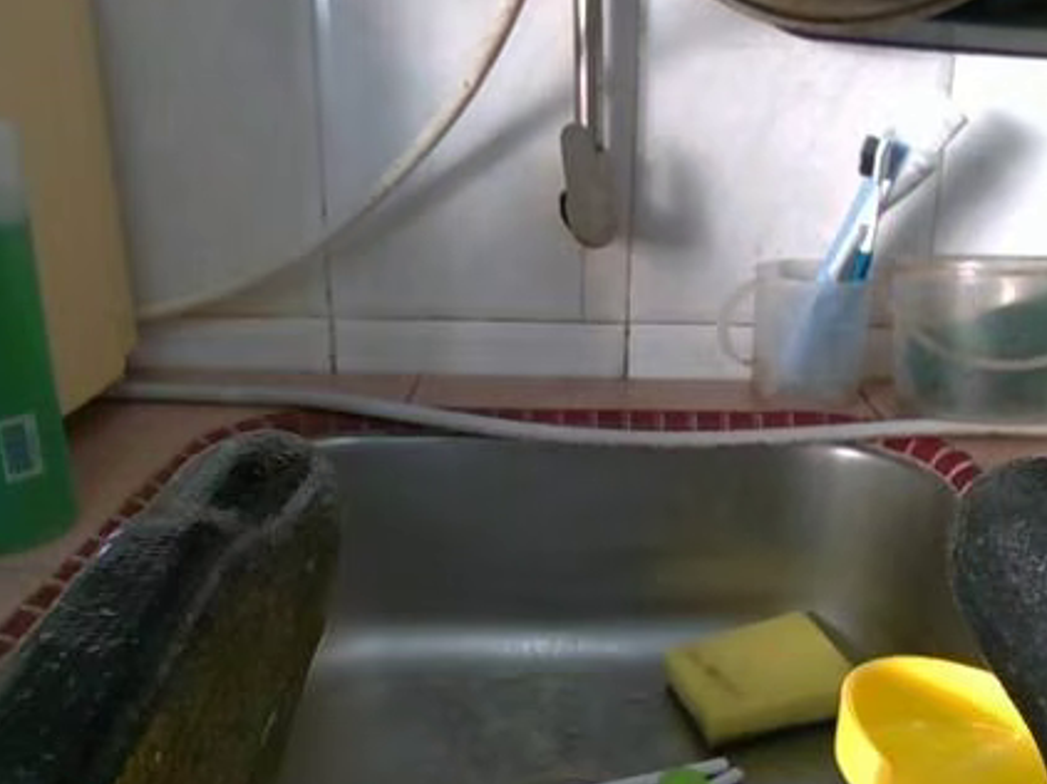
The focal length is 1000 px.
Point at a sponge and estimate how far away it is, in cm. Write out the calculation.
Position in the image: (765, 676)
Edges: (680, 699), (844, 658)
Size in pixels = sqrt((844 - 680)^2 + (699 - 658)^2) = 169 px
Real size: about 9.9 cm
Distance = focal length * real size / size in pixels = 1000 * 9.9 / 169 = 58.6 cm
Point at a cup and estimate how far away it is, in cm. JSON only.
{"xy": [810, 326], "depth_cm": 58.5}
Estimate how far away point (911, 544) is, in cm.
54.8
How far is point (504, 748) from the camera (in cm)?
54.6
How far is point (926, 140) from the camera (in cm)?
53.7
